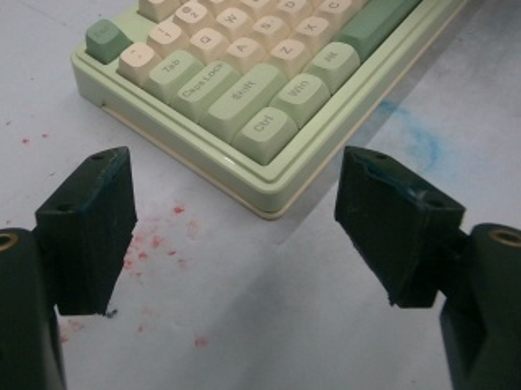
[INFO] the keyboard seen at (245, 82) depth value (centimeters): 15.4
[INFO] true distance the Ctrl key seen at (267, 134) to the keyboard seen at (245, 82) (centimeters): 3.1
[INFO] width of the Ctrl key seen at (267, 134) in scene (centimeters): 2.2
